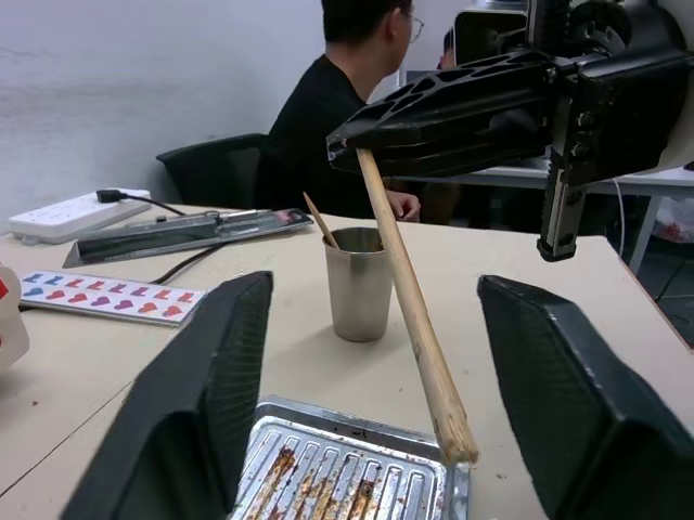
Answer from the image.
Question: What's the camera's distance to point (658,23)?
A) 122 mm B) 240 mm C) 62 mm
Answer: A) 122 mm

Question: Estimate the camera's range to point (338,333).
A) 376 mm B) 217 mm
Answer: A) 376 mm

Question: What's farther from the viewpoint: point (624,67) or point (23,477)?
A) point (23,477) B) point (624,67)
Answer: A) point (23,477)

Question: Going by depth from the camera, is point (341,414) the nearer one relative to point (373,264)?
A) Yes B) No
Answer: A) Yes

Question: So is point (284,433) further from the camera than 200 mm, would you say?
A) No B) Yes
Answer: B) Yes

